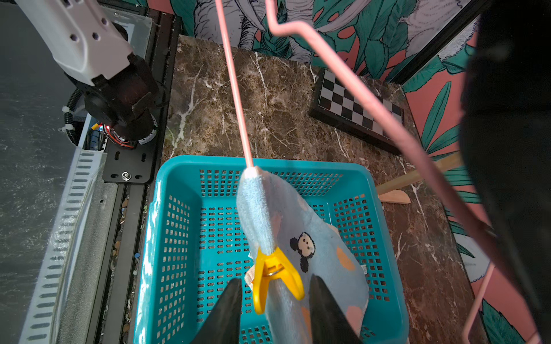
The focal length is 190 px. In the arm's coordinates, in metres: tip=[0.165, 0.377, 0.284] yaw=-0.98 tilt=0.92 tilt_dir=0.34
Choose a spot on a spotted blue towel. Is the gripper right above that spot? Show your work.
Spotted blue towel: pixel (267, 221)
Where the gripper would land: (262, 283)
Gap right in the image ≈ 0.001 m
Gap up in the image ≈ 0.033 m
Image right, in the arm's axes = (cos(yaw), sin(yaw)) = (cos(-0.98), sin(-0.98)) = (0.557, -0.830)
Image up, in the arm's axes = (-sin(yaw), cos(yaw)) = (0.830, 0.557)
Move = gap right × image right + gap up × image up = 0.001 × (0.557, -0.830) + 0.033 × (0.830, 0.557) = (0.028, 0.018) m
Goal = tip + move = (0.165, 0.377) + (0.028, 0.018) = (0.193, 0.395) m
Length of the move = √(0.028² + 0.018²) = 0.033 m
Lined up (within 0.02 m)? 0.033 ≥ 0.02, so no
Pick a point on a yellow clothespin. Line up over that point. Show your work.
Yellow clothespin: pixel (274, 267)
Where the gripper would land: (262, 283)
Gap right in the image ≈ 0.007 m
Gap up in the image ≈ 0.009 m
Image right, in the arm's axes = (cos(yaw), sin(yaw)) = (cos(-0.98), sin(-0.98)) = (0.557, -0.830)
Image up, in the arm's axes = (-sin(yaw), cos(yaw)) = (0.830, 0.557)
Move = gap right × image right + gap up × image up = 0.007 × (0.557, -0.830) + 0.009 × (0.830, 0.557) = (0.011, -0.001) m
Goal = tip + move = (0.165, 0.377) + (0.011, -0.001) = (0.176, 0.376) m
Length of the move = √(0.011² + (-0.001)²) = 0.011 m
Already lined up (within 0.02 m)? 0.011 < 0.02, so yes
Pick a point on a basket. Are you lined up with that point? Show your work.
Basket: pixel (196, 247)
Where the gripper would land: (262, 283)
Gap right in the image ≈ -0.053 m
Gap up in the image ≈ 0.036 m
Image right, in the arm's axes = (cos(yaw), sin(yaw)) = (cos(-0.98), sin(-0.98)) = (0.557, -0.830)
Image up, in the arm's axes = (-sin(yaw), cos(yaw)) = (0.830, 0.557)
Move = gap right × image right + gap up × image up = -0.053 × (0.557, -0.830) + 0.036 × (0.830, 0.557) = (0.000, 0.064) m
Goal = tip + move = (0.165, 0.377) + (0.000, 0.064) = (0.165, 0.441) m
Length of the move = √(0.000² + 0.064²) = 0.064 m
Lined up (within 0.02 m)? 0.064 ≥ 0.02, so no
